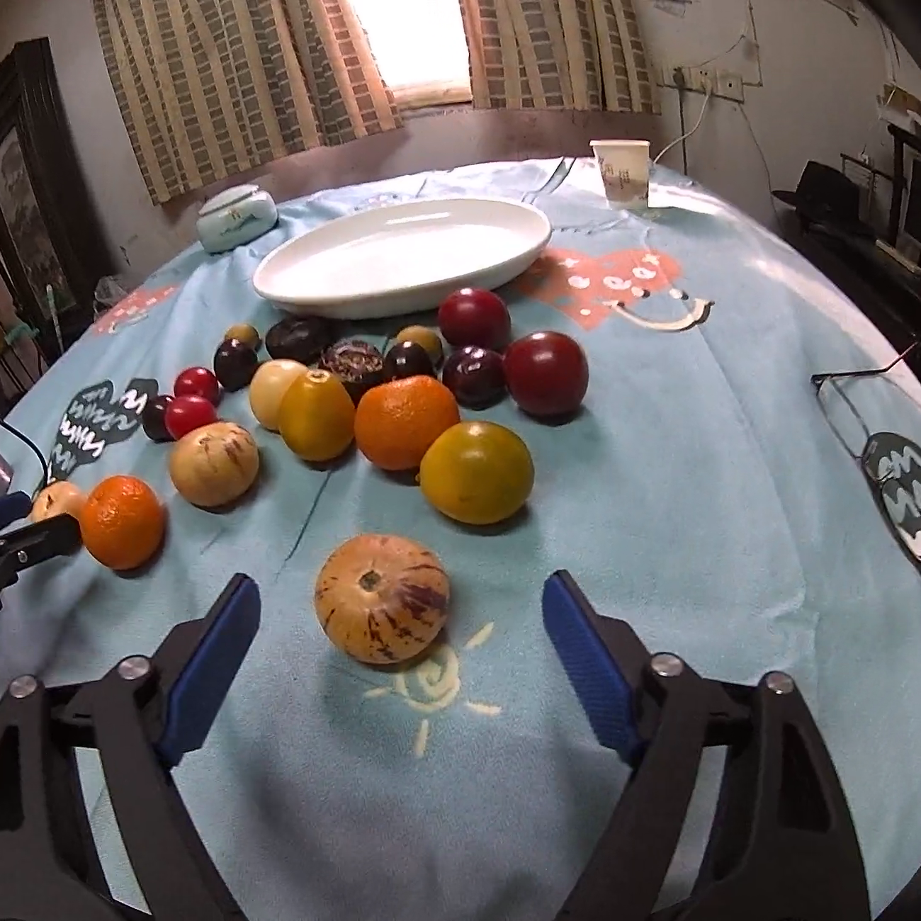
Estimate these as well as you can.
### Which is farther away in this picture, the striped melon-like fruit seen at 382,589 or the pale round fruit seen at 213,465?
the pale round fruit

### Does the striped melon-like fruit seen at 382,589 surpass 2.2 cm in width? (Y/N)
Y

